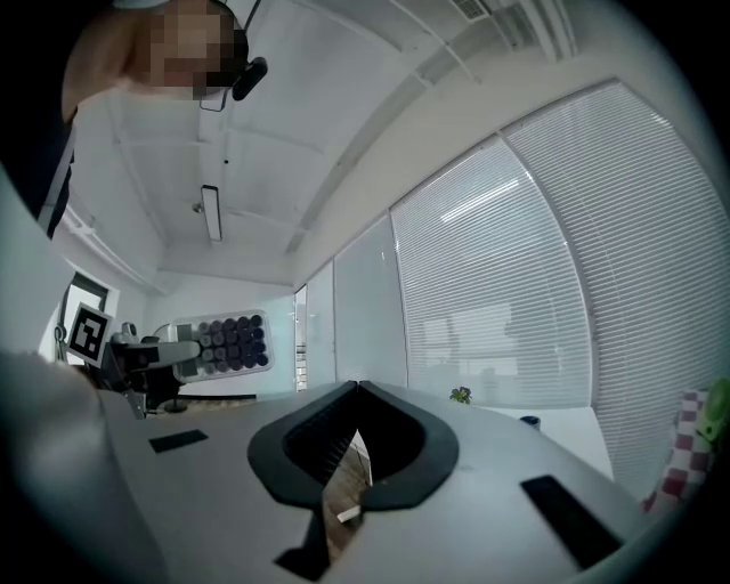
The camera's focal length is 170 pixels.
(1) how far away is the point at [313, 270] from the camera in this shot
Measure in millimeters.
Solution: ~2802 millimeters
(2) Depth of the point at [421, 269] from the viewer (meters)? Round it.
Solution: ~1.16 meters
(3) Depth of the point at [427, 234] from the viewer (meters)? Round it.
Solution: ~1.14 meters
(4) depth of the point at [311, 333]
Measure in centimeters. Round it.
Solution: ~265 centimeters
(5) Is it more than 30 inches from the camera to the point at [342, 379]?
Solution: Yes
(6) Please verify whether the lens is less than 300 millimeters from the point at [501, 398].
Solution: No
